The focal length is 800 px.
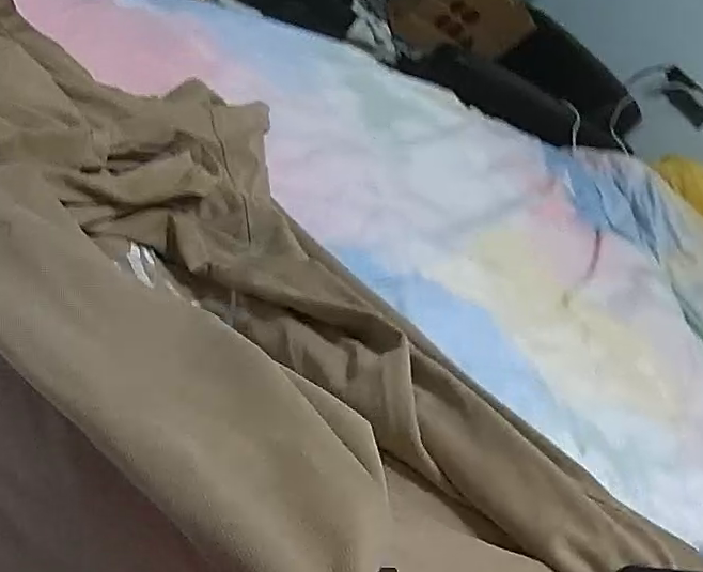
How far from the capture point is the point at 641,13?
6.815 feet

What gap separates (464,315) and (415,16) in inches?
58.48

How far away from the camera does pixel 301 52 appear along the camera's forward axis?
930 mm

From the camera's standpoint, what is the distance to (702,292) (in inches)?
49.66

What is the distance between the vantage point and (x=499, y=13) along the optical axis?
6.778 ft

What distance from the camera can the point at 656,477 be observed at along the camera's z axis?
2.575ft

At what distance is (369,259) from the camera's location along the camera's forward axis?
692mm

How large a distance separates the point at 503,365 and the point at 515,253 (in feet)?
0.85

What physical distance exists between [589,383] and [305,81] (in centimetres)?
46.0

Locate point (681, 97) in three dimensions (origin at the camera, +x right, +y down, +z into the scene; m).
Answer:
(0.865, -0.519, 1.958)

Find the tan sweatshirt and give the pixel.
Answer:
(169, 314)

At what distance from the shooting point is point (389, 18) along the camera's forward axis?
205.7 cm

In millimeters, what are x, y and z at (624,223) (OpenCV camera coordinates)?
(485, -119, 1370)

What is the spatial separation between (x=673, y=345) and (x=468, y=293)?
451 millimetres

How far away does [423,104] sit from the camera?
107.4 centimetres

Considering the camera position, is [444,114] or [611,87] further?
[611,87]
